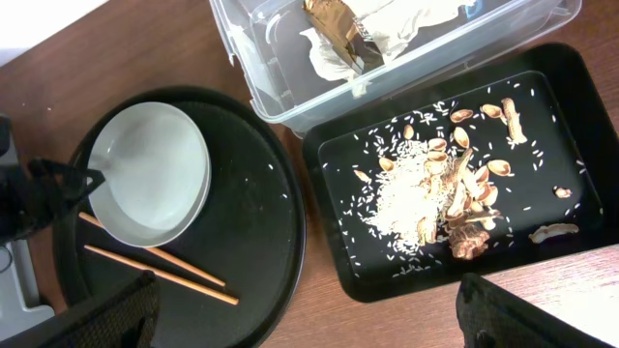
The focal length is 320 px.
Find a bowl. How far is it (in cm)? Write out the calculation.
Location: (149, 155)
Edges: (145, 102), (153, 245)
Span in pixels = sqrt((153 - 145)^2 + (245 - 102)^2) = 143 px
True span ≈ 18.7 cm
Distance = focal length * true span / span in pixels = 320 * 18.7 / 143 = 41.8 cm
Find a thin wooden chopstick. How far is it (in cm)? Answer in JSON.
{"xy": [117, 257], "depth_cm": 42.1}
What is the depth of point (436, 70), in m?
0.325
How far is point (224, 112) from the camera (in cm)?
40.3
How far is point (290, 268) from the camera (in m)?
0.364
